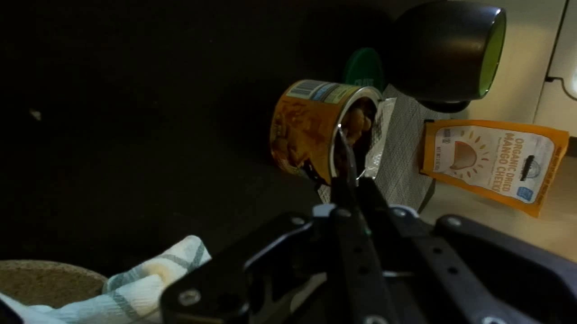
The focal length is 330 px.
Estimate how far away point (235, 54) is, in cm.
22.4
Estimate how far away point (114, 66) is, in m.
0.169
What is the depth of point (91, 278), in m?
0.177
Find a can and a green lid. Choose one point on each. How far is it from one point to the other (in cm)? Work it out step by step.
Can: pixel (315, 102), depth ≈ 24.4 cm
Green lid: pixel (363, 69), depth ≈ 34.9 cm
Difference in the image plane ≈ 8.0 cm
Depth difference = 34.9 − 24.4 = 10.5 cm
Total distance = √(difference in the image plane² + depth difference²) = √(8.0² + 10.5²) = 13.2 cm
